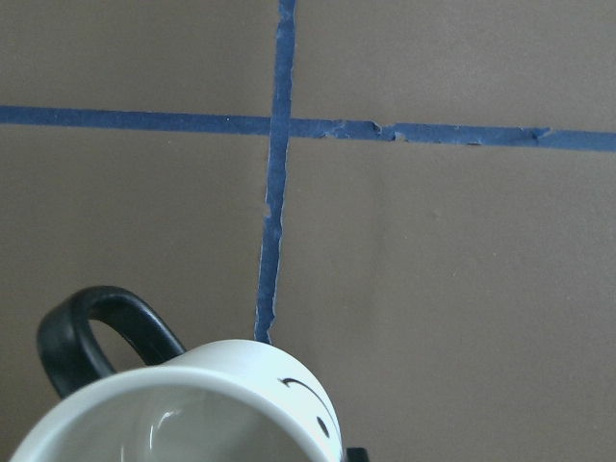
As seen in the photo, which lies farther from the camera: the spot at pixel column 397, row 66 or the spot at pixel column 304, row 397?
Options: the spot at pixel column 304, row 397 | the spot at pixel column 397, row 66
=> the spot at pixel column 397, row 66
Quick check: how far is the spot at pixel column 188, row 55 from the spot at pixel column 126, row 307?
Options: 23 centimeters | 37 centimeters | 14 centimeters
=> 14 centimeters
Work out how far the spot at pixel column 536, row 133 is from the camera's viewpoint.
Options: 11 centimeters | 22 centimeters
=> 22 centimeters
Can you estimate how far the spot at pixel column 304, row 397 is from the spot at pixel column 536, row 133?
Options: 17 centimeters | 11 centimeters | 42 centimeters | 27 centimeters
=> 17 centimeters
Find the depth of the spot at pixel column 302, row 251.
Options: 48 centimeters | 5 centimeters | 10 centimeters | 22 centimeters
=> 22 centimeters
How far is the spot at pixel column 188, row 55 from me, looking through this camera?
Options: 24 centimeters | 44 centimeters
=> 24 centimeters
please estimate depth for the spot at pixel column 413, row 212
Options: 11 centimeters | 84 centimeters | 43 centimeters | 22 centimeters
=> 22 centimeters
Checking: how far is the spot at pixel column 126, row 307 from my camera right now?
Options: 18 centimeters | 34 centimeters
=> 18 centimeters
